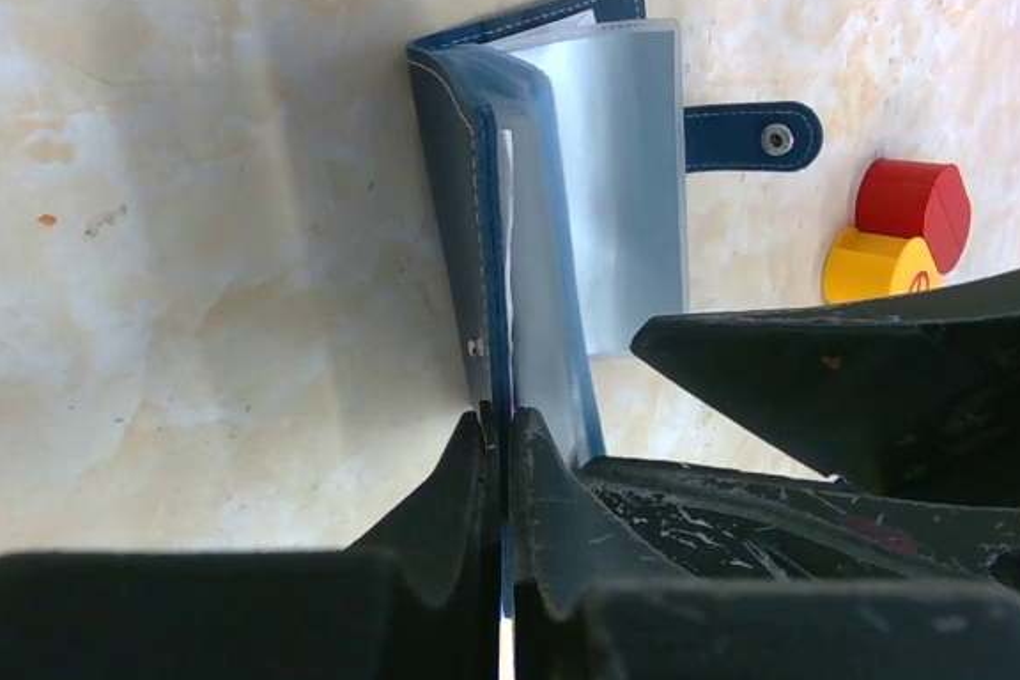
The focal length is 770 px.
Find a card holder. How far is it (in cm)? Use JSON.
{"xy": [463, 78], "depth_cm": 15.2}
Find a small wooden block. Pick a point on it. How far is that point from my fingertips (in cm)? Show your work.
Where the fingertips would meet: at (505, 427), depth: about 14.9 cm
Small wooden block: at (880, 266), depth: about 33.4 cm
Ahead = object depth - fingertip depth = 33.4 - 14.9 = 18.5 cm
Right of the fingertips: about 16.5 cm
Down from the fingertips: about -4.6 cm
Total distance = sqrt(ahead^2 + right^2 + down^2) = sqrt(18.5^2 + 16.5^2 + (-4.6)^2) = 25.2 cm
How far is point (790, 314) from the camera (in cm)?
17.3
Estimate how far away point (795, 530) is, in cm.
12.6
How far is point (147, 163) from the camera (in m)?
0.148
